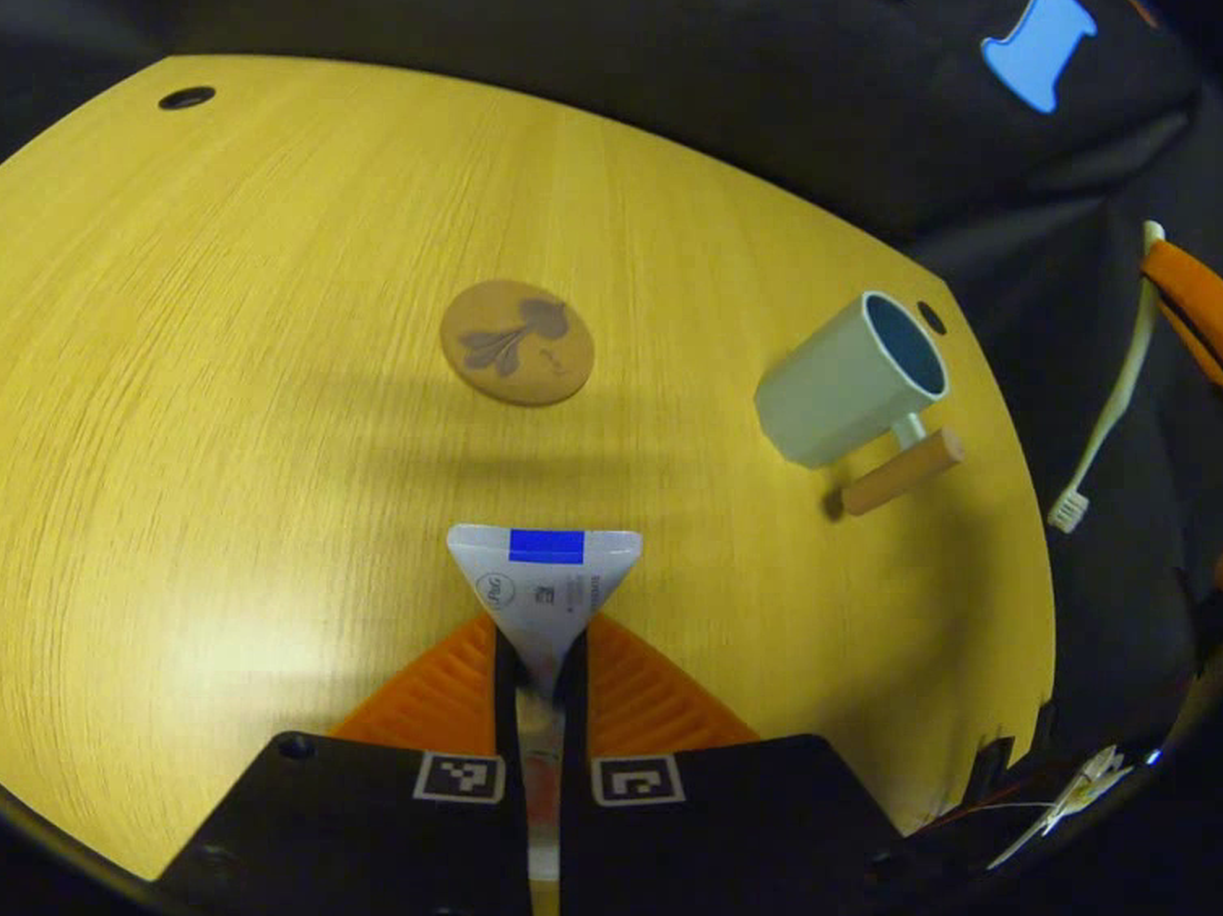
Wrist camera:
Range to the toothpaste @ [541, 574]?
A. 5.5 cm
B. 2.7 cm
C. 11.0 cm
C. 11.0 cm
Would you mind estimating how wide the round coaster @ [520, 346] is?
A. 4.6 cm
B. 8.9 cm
B. 8.9 cm
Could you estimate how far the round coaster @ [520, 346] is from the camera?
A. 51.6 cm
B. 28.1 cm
B. 28.1 cm
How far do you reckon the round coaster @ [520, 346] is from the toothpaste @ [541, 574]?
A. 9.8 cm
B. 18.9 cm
B. 18.9 cm
